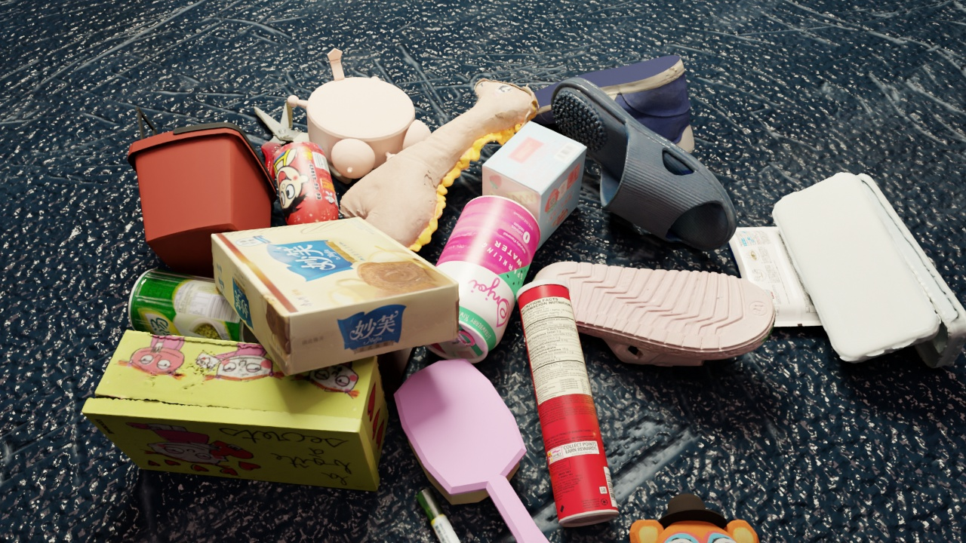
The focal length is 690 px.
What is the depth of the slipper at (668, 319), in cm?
68.7
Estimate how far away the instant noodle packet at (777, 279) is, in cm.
74.2
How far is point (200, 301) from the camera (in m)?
0.655
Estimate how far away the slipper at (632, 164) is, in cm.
76.6
